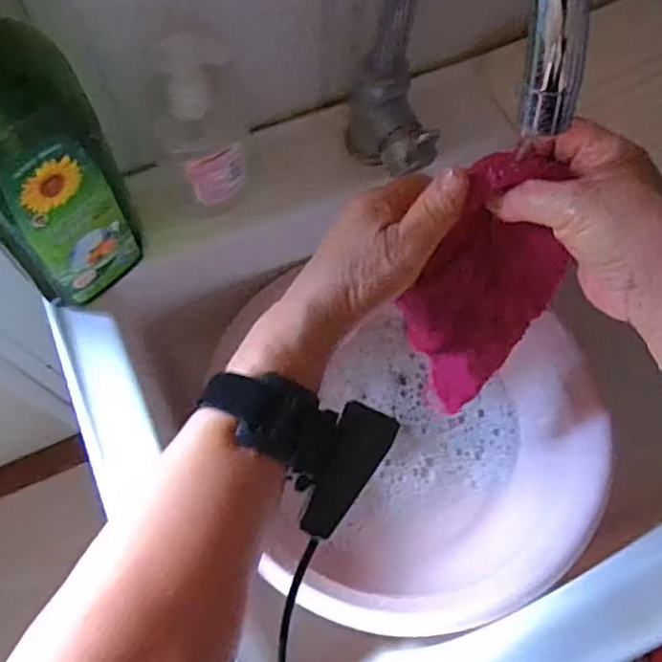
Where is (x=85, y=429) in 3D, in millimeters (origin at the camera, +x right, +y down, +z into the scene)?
(-178, 71, 465)

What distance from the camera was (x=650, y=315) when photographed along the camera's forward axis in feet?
0.974

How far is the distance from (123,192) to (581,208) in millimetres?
300

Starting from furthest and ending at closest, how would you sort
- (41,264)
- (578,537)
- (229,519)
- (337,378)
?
(337,378) > (578,537) > (41,264) > (229,519)

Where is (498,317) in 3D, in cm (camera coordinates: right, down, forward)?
(10.8, -0.9, 41.0)

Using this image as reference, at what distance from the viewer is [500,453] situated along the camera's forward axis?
24.19 inches

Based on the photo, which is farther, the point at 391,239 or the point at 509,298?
the point at 509,298

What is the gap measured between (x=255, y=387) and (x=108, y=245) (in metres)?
0.224

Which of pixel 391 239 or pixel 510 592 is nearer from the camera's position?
pixel 391 239

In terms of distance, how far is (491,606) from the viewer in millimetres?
470

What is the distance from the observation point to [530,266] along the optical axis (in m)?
0.369

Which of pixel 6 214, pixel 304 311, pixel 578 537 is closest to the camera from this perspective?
pixel 304 311

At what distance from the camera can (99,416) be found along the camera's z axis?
1.542 feet

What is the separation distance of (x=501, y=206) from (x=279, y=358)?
0.141 m

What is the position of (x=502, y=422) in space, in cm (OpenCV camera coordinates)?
(16.8, 8.9, 62.6)

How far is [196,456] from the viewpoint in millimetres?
274

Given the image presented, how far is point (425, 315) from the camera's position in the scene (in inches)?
16.83

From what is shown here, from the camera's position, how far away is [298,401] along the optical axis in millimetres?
294

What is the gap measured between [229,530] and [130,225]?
27.4 centimetres

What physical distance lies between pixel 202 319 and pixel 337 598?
0.271 metres

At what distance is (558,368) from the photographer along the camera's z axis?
0.558m

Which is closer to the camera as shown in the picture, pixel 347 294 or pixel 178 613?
pixel 178 613

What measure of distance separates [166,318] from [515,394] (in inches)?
13.51
